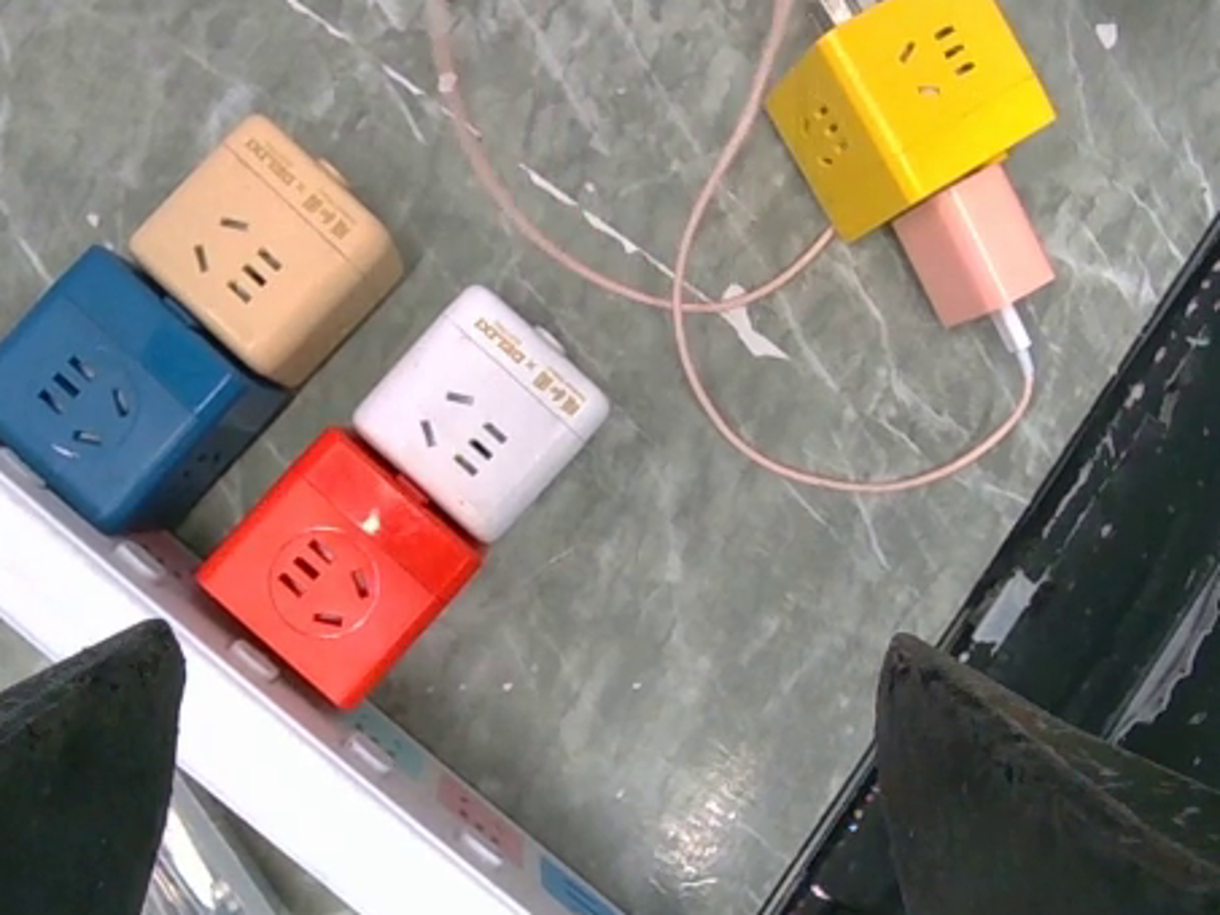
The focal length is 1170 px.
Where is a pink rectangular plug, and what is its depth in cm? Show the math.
Pixel: (970, 240)
Edge pixels: (946, 193), (1004, 308)
Apparent size = sqrt((1004 - 946)**2 + (308 - 193)**2) = 129 px
True size ~ 4.1 cm
Depth = focal length * true size / apparent size = 1170 * 4.1 / 129 = 37.2 cm
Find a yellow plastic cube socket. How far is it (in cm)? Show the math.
Pixel: (908, 98)
Edge pixels: (798, 161), (1015, 36)
Apparent size = sqrt((1015 - 798)**2 + (161 - 36)**2) = 250 px
True size ~ 7.6 cm
Depth = focal length * true size / apparent size = 1170 * 7.6 / 250 = 35.6 cm
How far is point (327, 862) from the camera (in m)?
0.311
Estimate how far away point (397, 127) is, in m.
0.399
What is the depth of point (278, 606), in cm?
32.8
